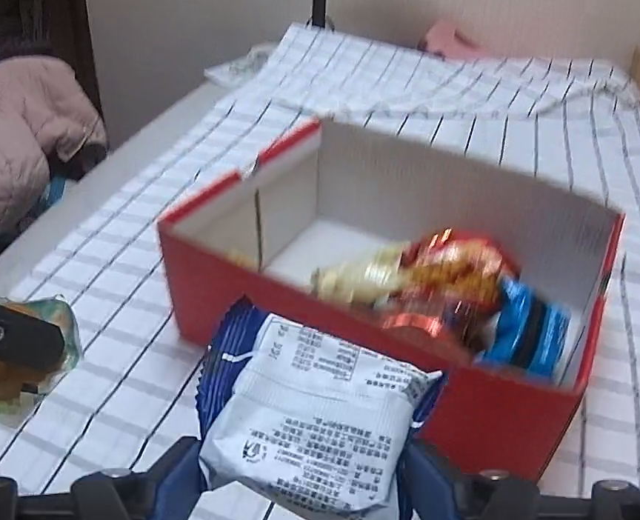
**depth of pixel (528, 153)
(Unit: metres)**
About 0.714 metres.

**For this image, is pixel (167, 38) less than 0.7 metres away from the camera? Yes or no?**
No.

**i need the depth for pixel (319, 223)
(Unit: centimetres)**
About 55.5 centimetres.

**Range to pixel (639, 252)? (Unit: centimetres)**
About 53.7 centimetres.

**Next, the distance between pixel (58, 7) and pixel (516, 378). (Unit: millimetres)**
About 3007 millimetres.

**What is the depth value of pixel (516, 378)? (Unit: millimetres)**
About 253 millimetres.

